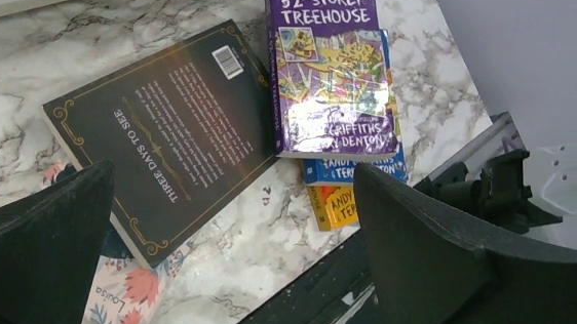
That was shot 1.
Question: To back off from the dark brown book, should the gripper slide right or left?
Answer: right

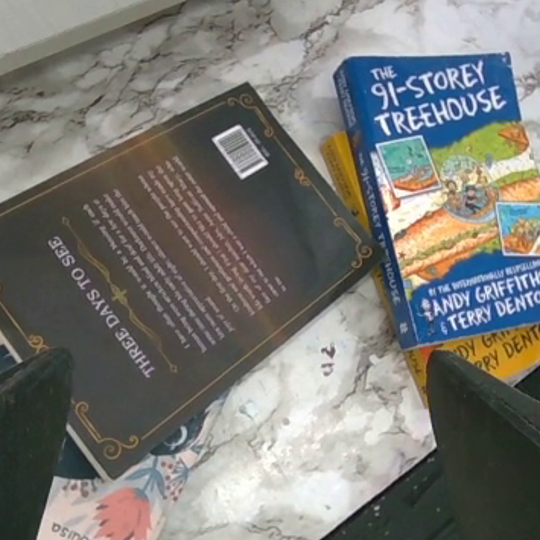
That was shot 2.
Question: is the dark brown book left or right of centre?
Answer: left

